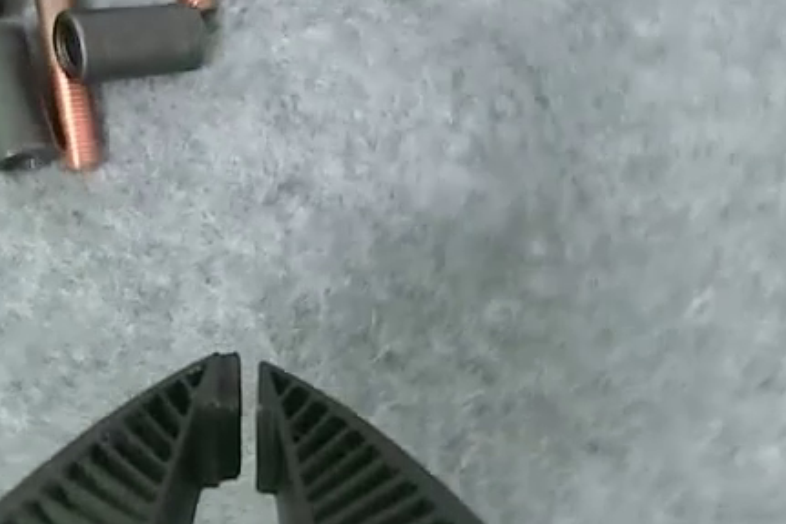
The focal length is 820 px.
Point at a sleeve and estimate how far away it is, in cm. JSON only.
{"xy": [130, 41], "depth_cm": 20.3}
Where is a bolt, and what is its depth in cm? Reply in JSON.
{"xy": [50, 4], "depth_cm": 21.3}
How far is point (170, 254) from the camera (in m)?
0.213
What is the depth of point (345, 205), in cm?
22.3
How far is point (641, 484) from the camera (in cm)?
22.4
